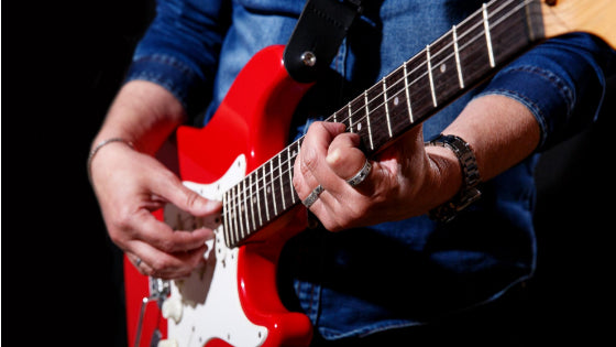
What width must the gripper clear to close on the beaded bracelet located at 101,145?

0.2 inches

